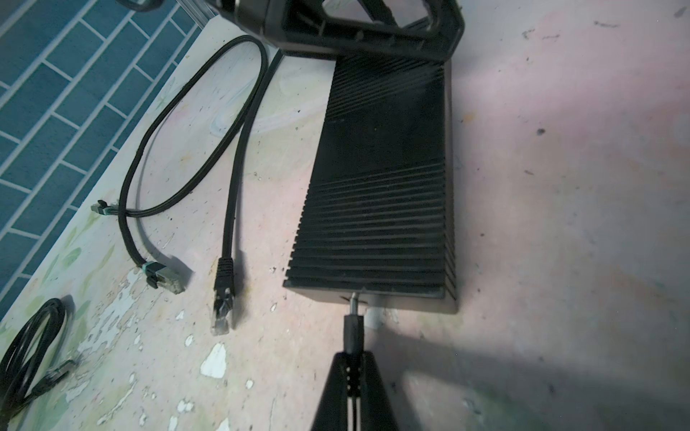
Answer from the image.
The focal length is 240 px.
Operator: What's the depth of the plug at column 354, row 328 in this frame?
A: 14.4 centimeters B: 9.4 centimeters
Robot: B
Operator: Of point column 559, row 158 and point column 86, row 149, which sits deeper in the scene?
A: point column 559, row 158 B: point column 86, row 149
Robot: B
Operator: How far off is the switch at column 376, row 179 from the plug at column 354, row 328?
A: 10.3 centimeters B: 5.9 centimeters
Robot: B
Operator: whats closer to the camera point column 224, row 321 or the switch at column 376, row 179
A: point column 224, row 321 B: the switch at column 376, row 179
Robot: B
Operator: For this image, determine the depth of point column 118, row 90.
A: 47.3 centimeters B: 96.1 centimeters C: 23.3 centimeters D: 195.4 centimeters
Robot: A
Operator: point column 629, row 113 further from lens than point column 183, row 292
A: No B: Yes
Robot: A
